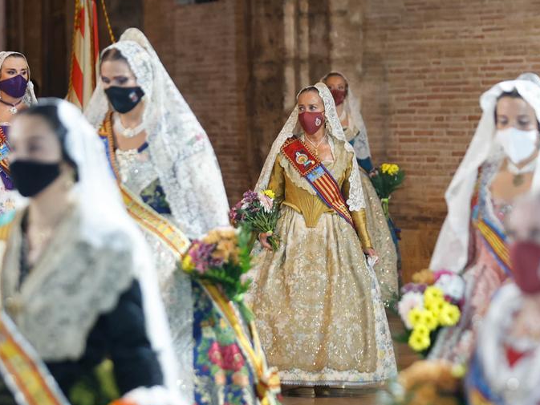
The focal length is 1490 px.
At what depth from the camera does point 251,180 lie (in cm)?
1557

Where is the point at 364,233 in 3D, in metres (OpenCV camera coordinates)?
(0.59, 0.20, 9.30)

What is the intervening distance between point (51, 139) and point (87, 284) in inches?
16.6

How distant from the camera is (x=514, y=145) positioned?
17.6ft

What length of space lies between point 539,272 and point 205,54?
13.3 meters

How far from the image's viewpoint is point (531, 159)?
17.6ft

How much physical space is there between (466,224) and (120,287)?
69.9 inches

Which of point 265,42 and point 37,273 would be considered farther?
point 265,42

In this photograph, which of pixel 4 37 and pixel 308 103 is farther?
pixel 4 37

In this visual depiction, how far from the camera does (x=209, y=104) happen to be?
16.8 meters

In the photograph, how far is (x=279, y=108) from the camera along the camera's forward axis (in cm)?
1496

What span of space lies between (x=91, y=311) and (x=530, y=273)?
1.19 m

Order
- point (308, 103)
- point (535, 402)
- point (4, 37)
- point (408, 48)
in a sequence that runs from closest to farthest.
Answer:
point (535, 402), point (308, 103), point (408, 48), point (4, 37)

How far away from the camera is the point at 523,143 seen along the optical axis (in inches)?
211

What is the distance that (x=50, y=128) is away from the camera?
13.6ft

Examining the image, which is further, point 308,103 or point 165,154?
point 308,103

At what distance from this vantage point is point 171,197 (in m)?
6.11

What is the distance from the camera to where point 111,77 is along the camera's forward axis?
6.18 meters

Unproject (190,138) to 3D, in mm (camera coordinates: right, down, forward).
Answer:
(-330, -267, 6182)

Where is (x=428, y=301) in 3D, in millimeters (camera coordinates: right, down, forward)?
(533, 334, 4979)

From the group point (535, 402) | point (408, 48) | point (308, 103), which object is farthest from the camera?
point (408, 48)

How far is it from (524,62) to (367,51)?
6.02ft

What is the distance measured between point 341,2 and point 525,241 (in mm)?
11289
